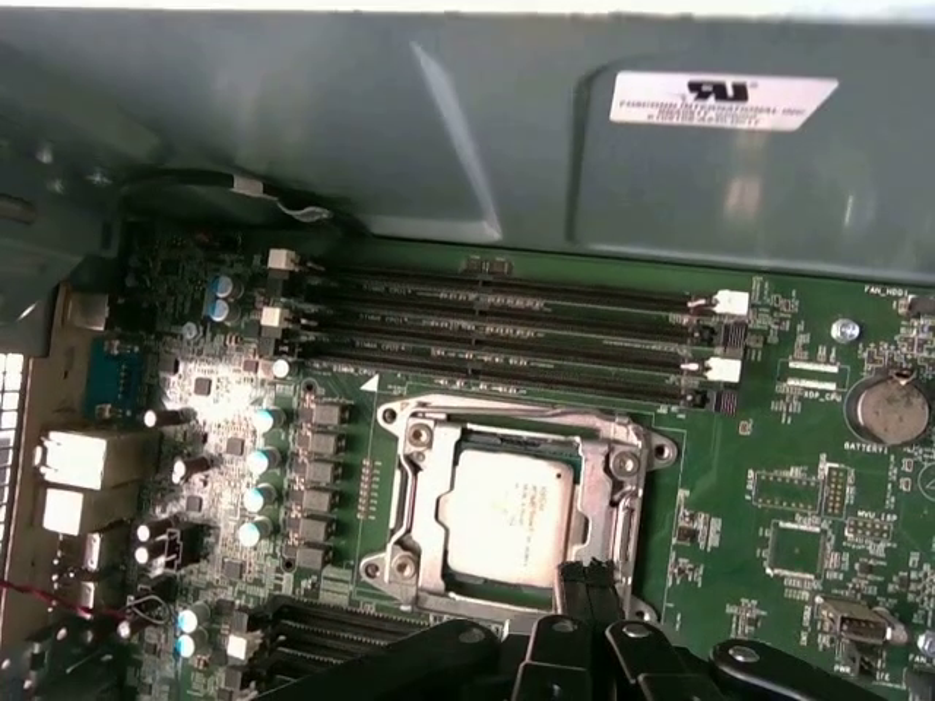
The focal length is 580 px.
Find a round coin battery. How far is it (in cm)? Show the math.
Location: (886, 408)
Opposite edges: (888, 376), (888, 444)
Span in the image = 444 - 376 = 68 px
Physical span: about 2.1 cm
Depth = focal length * physical span / span in the image = 580 * 2.1 / 68 = 17.9 cm
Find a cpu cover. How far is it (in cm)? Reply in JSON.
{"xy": [608, 506], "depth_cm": 18.7}
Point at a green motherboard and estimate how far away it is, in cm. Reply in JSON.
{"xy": [773, 511], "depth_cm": 18.6}
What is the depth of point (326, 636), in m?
0.204
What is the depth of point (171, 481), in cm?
21.9
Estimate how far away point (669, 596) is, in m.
0.190
